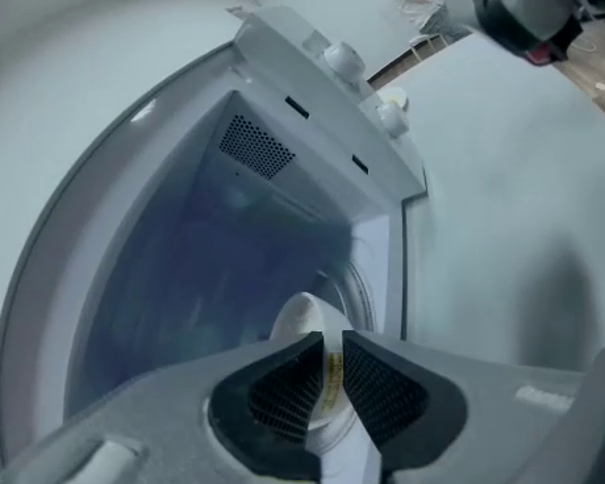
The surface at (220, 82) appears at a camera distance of 4.3 in.
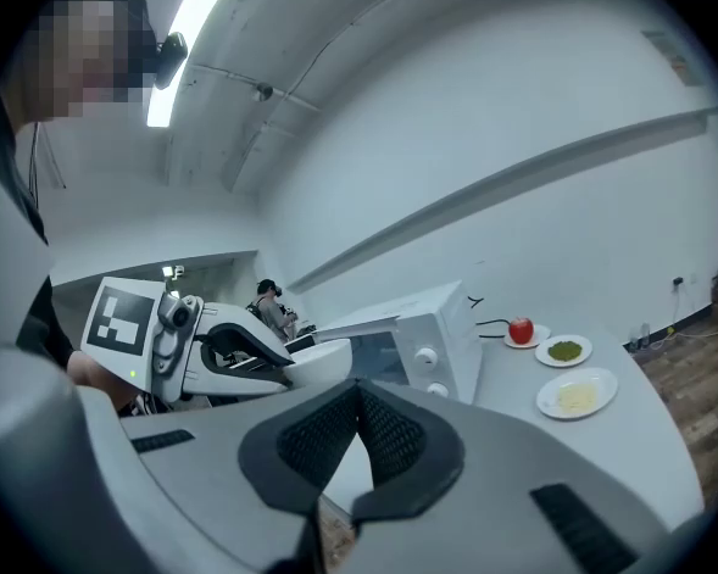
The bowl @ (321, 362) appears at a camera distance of 6.7 in.
